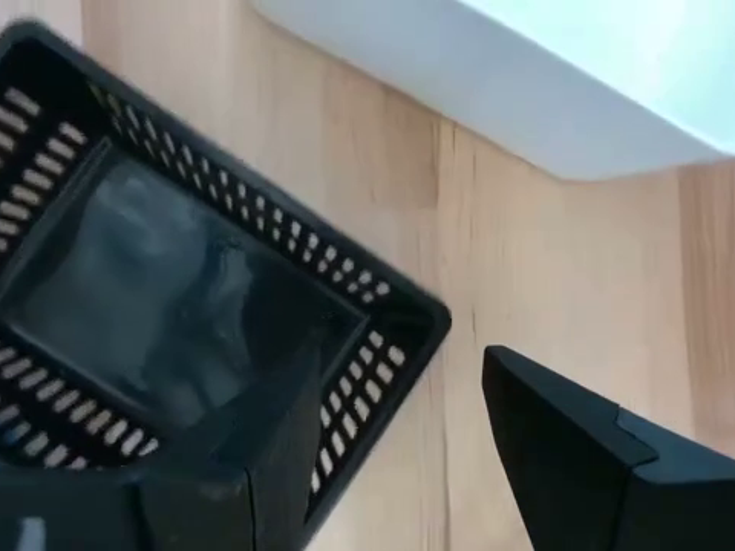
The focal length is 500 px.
1. Tell me the distance between the camera and the point at <398, 485>. Answer in a sentence.
The point at <398, 485> lies at roughly 0.205m from the camera.
2. Estimate depth: the point at <556, 132>. Answer in a sentence.
The point at <556, 132> sits 0.174m from the camera.
3. I want to know how far the point at <114, 279> is from the camera. Answer in a sentence.
The camera is separated from the point at <114, 279> by 0.192m.
4. I'd like the distance from the camera to the point at <333, 398>. Answer in a sentence.
In this image, the depth of the point at <333, 398> is roughly 0.191m.
